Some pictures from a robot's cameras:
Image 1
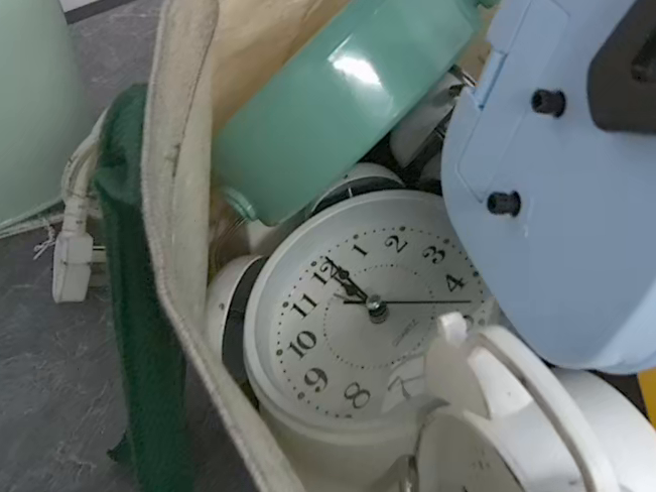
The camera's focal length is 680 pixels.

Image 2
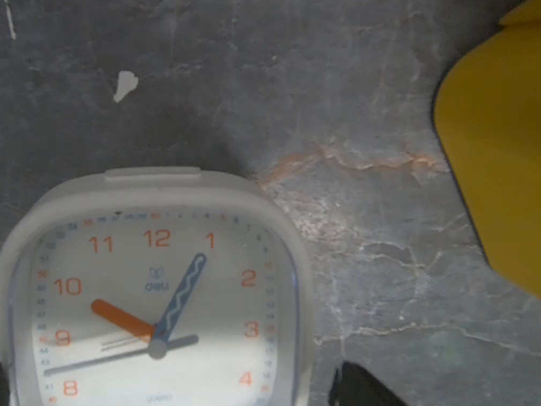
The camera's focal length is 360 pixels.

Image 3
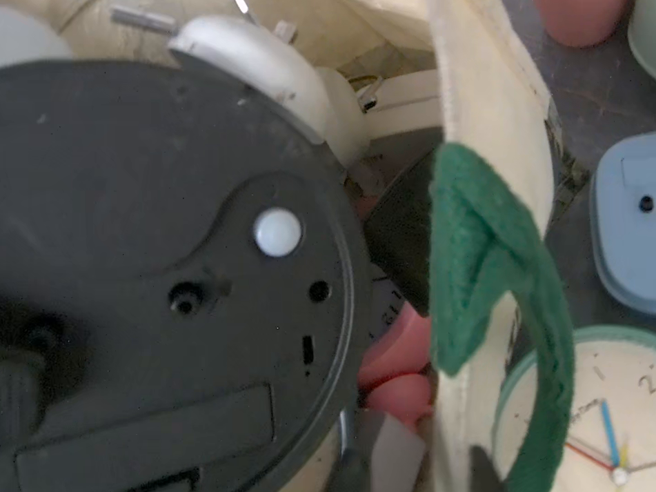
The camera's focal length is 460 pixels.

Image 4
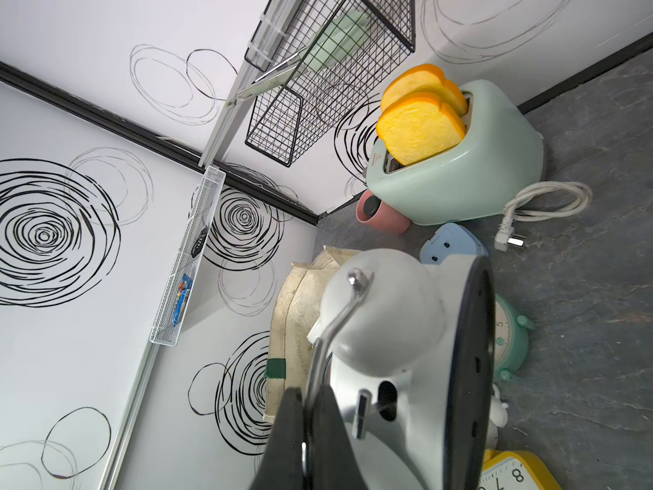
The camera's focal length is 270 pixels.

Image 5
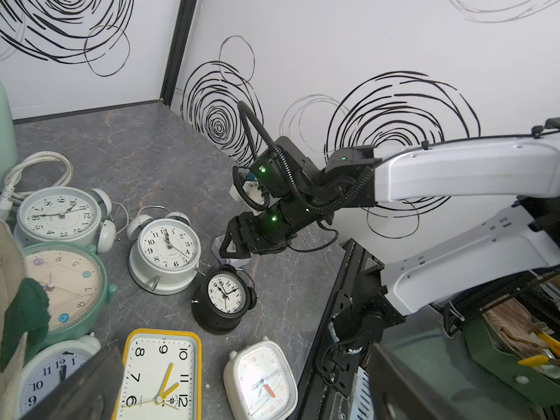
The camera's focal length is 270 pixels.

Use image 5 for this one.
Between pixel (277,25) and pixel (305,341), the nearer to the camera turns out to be pixel (305,341).
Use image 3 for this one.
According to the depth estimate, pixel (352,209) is 4.5 in from the camera.
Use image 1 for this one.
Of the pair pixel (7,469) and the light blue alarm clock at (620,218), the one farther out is pixel (7,469).
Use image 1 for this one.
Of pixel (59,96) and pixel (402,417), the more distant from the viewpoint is pixel (59,96).
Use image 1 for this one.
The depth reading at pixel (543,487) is 6.2 in.
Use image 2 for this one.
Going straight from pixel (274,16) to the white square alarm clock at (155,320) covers 3.8 in.
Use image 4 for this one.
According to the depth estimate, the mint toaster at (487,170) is 15.0 in from the camera.
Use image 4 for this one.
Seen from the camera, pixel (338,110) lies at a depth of 23.2 in.
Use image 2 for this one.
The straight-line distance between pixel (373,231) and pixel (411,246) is 0.7 in.
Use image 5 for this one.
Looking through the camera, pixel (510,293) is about 26.8 in away.
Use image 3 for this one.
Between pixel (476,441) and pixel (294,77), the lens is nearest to pixel (476,441).
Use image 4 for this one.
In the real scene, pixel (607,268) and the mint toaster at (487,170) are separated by 6.8 in, point to point.
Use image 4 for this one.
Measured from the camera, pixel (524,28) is 16.9 in away.
